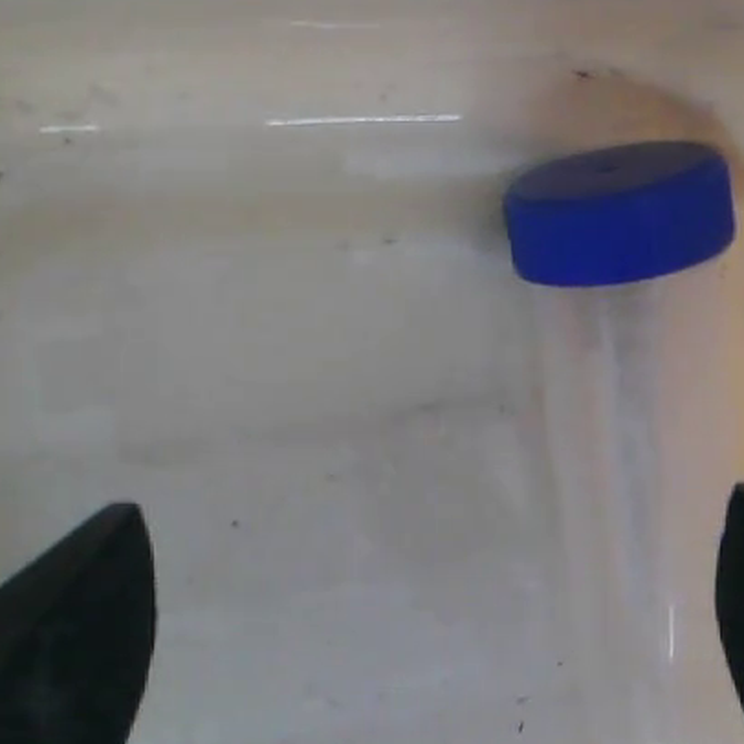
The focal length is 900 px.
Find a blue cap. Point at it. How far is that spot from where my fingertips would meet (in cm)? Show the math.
Where the fingertips would meet: pixel (430, 558), depth ≈ 12.0 cm
Blue cap: pixel (622, 213), depth ≈ 12.1 cm
Ahead = object depth − fingertip depth = 12.1 − 12.0 = 0.1 cm
Right of the fingertips ≈ 2.6 cm
Down from the fingertips ≈ -4.6 cm
Total distance = √(ahead² + right² + down²) = √(0.1² + 2.6² + (-4.6)²) = 5.3 cm
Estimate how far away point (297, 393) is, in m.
0.150
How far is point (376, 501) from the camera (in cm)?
15.6
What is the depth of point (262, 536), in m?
0.155
